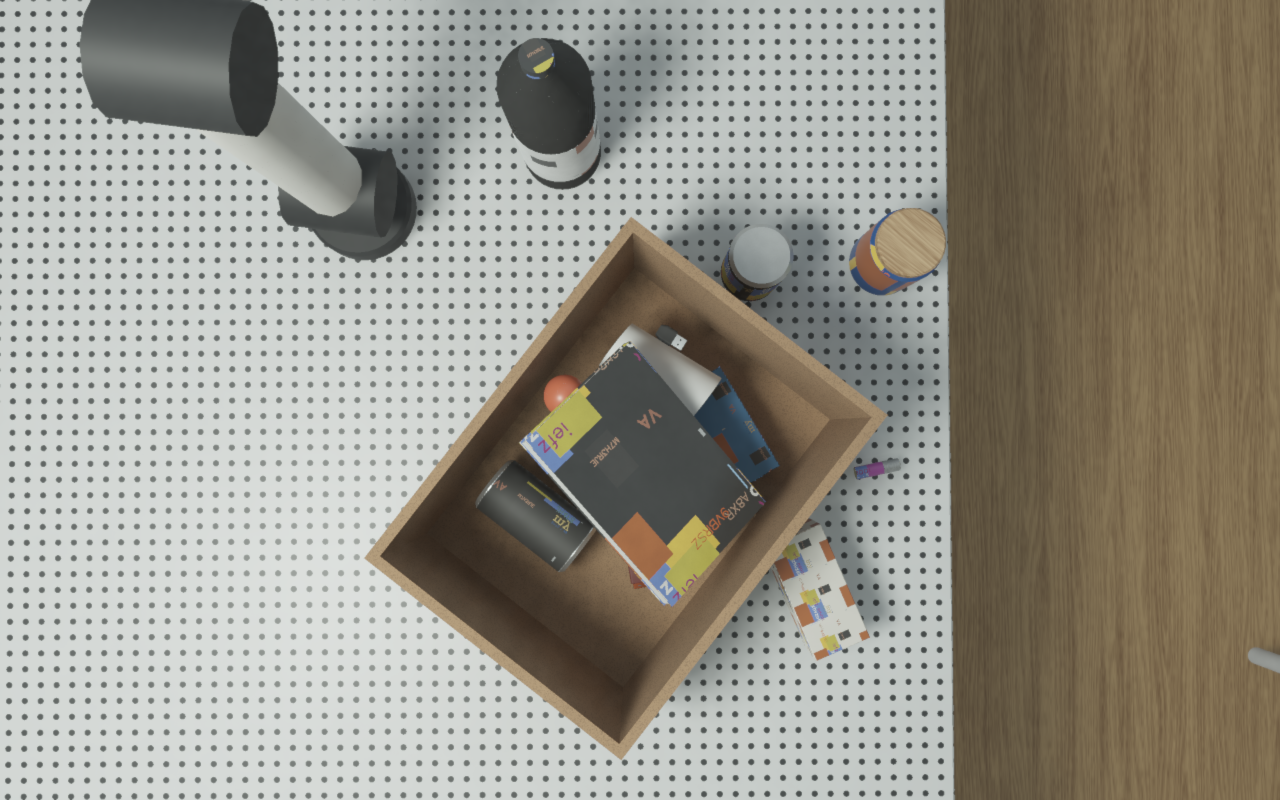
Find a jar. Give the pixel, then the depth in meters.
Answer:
(897, 251), 1.073 meters

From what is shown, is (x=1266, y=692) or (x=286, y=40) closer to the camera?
(x=286, y=40)

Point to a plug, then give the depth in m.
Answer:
(670, 337), 1.090 m

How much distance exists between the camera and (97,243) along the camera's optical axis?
3.975ft

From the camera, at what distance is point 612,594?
1.198m

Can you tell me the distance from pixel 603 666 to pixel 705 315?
407 mm

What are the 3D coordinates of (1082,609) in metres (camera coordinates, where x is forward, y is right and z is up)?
(1.829, 0.757, -0.358)

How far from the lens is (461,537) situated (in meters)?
1.199

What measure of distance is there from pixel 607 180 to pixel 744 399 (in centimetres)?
29.3

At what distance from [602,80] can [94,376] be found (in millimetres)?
665

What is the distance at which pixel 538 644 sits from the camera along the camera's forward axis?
110.1 centimetres

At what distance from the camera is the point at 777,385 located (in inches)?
47.41

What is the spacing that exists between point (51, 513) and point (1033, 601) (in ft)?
4.892

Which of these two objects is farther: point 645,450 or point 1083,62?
point 1083,62

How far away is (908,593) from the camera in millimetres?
1201

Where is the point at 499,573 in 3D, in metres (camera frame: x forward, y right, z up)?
(1.198, -0.157, -0.194)

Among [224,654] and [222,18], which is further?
[224,654]

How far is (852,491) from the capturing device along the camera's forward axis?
3.950 ft

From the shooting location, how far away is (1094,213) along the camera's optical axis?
1.849 m
